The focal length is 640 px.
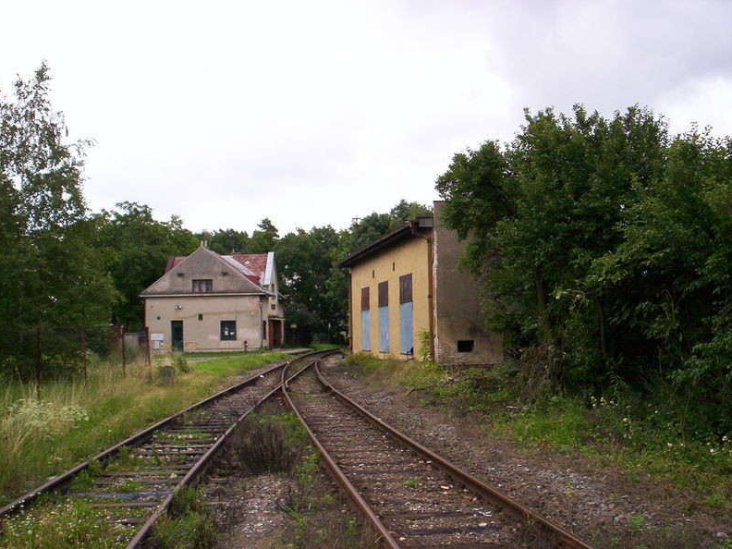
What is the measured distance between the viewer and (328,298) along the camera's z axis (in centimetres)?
5816

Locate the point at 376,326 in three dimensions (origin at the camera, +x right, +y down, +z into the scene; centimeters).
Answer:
(45, 219, 2672)

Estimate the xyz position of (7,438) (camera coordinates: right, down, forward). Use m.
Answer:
(-4.63, 2.12, 8.23)

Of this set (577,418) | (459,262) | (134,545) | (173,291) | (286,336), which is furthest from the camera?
(286,336)

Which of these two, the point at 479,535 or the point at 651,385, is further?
the point at 651,385

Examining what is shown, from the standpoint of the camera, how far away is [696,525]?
18.1ft

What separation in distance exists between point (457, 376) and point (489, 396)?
2.24m

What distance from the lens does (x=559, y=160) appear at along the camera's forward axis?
11133mm

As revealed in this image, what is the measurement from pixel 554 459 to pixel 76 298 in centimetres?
1134

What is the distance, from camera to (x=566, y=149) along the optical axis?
35.8 feet

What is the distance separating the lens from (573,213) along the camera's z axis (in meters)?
10.6

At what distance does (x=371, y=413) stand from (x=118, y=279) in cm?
5289

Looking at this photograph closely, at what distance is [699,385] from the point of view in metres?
7.99

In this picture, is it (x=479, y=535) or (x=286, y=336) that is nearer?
(x=479, y=535)

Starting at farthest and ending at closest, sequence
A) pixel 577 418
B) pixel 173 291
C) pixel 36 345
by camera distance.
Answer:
pixel 173 291, pixel 36 345, pixel 577 418

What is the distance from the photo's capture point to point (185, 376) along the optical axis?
2022 cm

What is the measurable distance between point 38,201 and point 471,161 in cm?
970

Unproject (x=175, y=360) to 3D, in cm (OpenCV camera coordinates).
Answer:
(-671, 304, 2239)

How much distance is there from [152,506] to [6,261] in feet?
29.2

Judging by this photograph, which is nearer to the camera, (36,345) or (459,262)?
(36,345)

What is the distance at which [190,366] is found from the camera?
24.6 meters

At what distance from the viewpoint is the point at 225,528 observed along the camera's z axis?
5801mm

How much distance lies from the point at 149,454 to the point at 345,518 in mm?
4207
